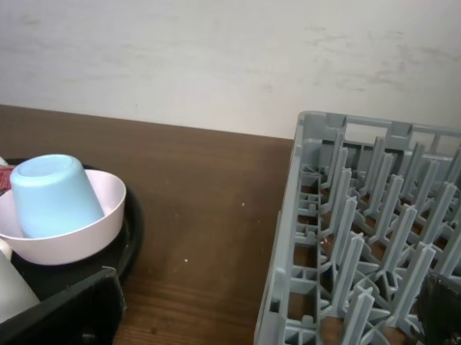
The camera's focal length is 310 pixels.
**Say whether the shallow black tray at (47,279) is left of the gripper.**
yes

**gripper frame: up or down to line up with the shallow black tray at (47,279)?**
down

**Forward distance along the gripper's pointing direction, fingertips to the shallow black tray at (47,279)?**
14.7 centimetres

